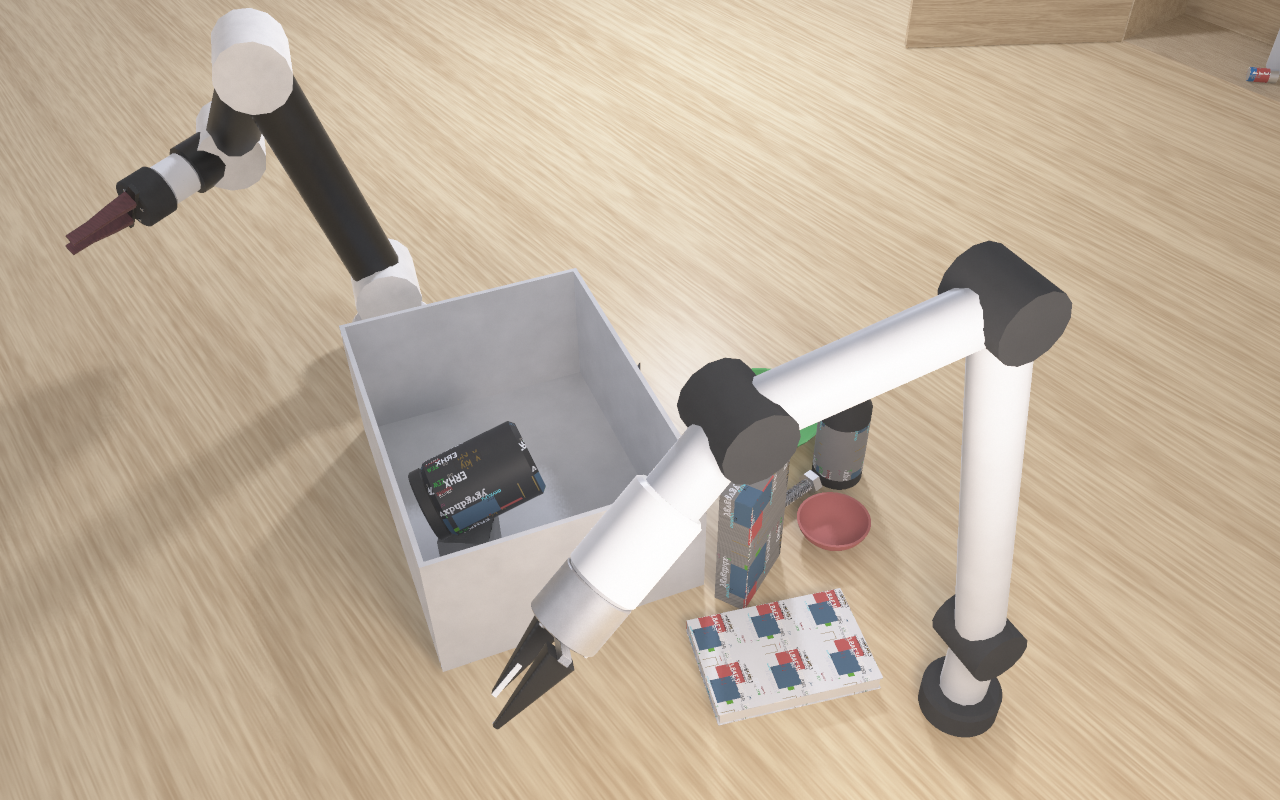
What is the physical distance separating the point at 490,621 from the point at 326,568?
0.800ft

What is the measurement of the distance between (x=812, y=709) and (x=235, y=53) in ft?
3.05

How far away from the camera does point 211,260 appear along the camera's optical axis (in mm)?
1742

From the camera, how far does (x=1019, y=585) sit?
4.110 feet

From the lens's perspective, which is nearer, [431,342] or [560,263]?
[431,342]

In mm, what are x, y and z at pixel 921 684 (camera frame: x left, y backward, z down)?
(-282, -1129, 285)

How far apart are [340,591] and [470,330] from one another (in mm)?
360

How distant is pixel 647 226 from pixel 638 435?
22.11 inches

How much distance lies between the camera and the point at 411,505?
135.1 cm

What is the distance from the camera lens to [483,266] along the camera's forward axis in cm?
172.0

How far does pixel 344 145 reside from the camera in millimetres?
2000

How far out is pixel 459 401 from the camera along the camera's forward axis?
1.48 m

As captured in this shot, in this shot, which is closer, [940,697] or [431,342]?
[940,697]

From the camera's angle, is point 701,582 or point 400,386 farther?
point 400,386

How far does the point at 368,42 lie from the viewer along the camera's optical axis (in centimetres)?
231.2

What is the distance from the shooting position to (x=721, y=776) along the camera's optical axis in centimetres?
108.7

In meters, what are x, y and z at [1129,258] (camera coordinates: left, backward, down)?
(-0.744, -1.711, -0.215)
